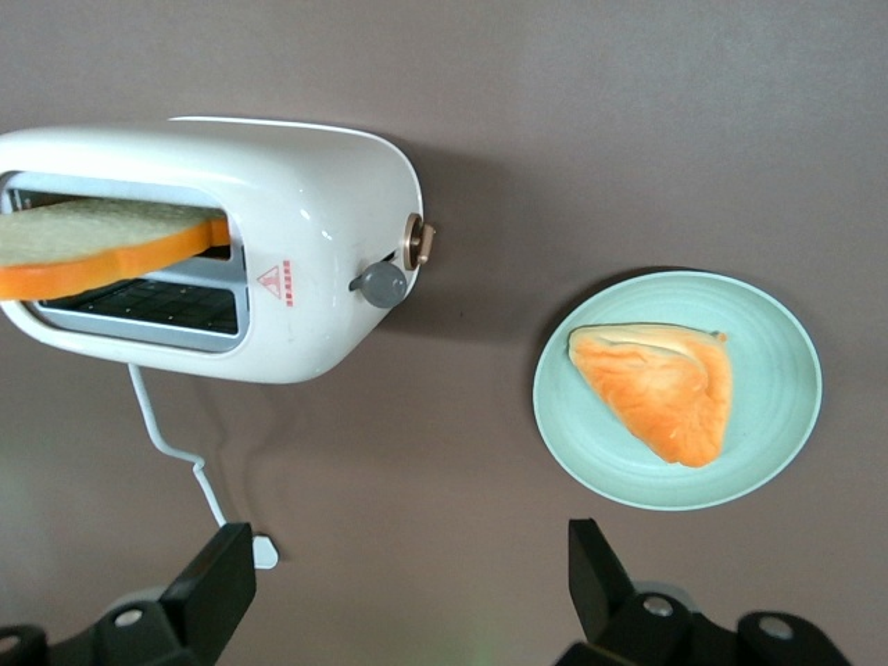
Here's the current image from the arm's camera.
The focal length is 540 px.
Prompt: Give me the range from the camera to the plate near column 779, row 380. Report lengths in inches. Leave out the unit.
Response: 15.3

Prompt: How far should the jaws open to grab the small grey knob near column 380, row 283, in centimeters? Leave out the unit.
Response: 2.4

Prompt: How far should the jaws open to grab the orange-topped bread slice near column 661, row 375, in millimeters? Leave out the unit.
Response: 95

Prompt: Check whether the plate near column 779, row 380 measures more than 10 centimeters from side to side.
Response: Yes.

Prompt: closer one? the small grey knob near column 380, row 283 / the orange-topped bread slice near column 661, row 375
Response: small grey knob

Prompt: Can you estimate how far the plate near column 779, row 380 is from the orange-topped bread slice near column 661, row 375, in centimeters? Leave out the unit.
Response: 9.7

